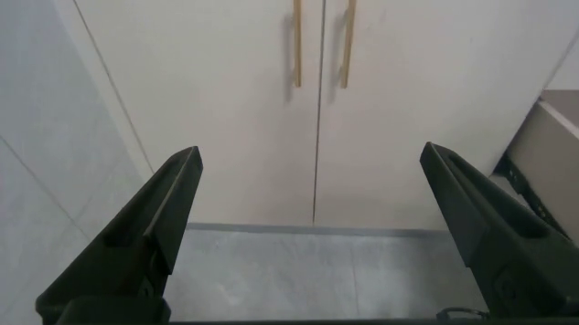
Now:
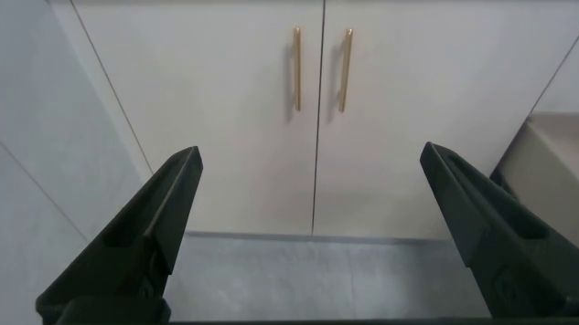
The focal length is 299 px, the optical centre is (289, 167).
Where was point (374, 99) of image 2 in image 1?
[378, 76]
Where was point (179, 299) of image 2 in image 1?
[176, 293]
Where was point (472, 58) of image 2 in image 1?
[482, 30]
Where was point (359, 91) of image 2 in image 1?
[363, 68]
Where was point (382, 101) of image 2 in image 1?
[387, 79]
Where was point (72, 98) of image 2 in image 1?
[61, 73]
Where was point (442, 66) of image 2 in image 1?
[450, 38]
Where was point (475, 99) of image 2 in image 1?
[485, 76]
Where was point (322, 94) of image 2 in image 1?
[323, 71]
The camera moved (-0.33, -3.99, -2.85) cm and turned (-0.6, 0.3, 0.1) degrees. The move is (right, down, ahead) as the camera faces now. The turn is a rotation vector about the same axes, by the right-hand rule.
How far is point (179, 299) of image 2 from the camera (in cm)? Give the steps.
Match in image 1: (176, 293)
Lens distortion: small
Without the rotation = (176, 293) rotated by (0.6, -0.3, -0.1) degrees = (175, 290)
Shift in y = 290 - 299 = -9 px, too small to triangulate
Depth ~ 84.6 cm
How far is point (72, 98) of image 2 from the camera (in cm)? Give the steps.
Match in image 1: (61, 73)
Lens distortion: small
Without the rotation = (61, 73) rotated by (0.6, -0.3, -0.1) degrees = (58, 70)
Shift in y = 70 - 98 = -28 px
Pixels from centre = 70 - 167 = -97 px
Depth = (focal length * move down - pixels from centre * move ahead) / shift = (299 * (-3.99) - (-97) * (-2.85)) / (-28) = (-1193.01 - 276.45) / (-28) = -1469.46 / (-28) = 52.5 cm
